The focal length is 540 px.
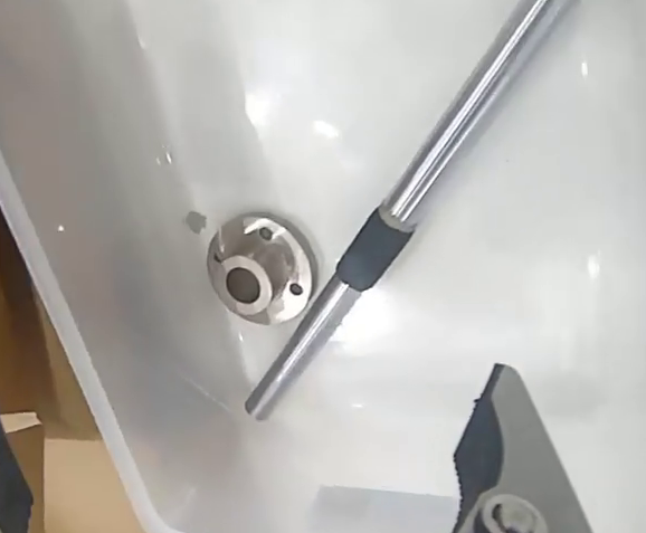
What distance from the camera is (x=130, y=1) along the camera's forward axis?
0.803 feet

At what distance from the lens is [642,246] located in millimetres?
232

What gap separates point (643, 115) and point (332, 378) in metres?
0.163

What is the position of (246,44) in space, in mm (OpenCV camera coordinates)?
(-34, -97, 246)

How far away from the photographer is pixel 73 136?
0.232 meters

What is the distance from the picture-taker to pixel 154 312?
0.261 m

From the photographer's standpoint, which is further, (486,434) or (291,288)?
(291,288)

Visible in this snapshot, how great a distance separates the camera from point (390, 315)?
26.9cm

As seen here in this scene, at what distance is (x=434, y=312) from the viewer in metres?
0.263

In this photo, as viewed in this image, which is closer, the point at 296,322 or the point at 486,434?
the point at 486,434

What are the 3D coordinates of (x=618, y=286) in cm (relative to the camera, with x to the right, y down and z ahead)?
(11.3, 0.9, 23.9)

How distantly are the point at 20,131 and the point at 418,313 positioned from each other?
0.192 meters

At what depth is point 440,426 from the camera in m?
0.275

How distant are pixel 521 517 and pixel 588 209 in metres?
0.170

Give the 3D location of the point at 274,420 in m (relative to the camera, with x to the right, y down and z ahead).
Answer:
(-0.025, 0.085, 0.294)

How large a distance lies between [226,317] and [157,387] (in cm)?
5.4

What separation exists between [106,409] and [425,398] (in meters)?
0.153

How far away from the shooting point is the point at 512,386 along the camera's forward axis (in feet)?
0.398

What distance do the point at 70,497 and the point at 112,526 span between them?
1.72 inches

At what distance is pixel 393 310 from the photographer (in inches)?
10.55

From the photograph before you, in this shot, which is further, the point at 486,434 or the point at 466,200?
the point at 466,200
